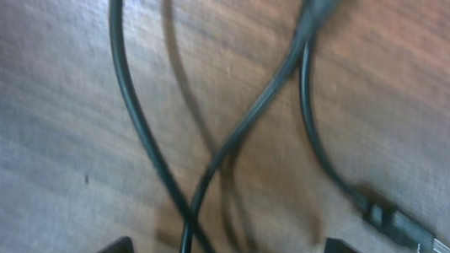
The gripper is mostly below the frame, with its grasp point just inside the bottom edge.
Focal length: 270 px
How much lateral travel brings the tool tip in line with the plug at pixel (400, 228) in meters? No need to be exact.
0.06 meters to the right.
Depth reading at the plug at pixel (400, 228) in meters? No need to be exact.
Approximately 0.10 meters.
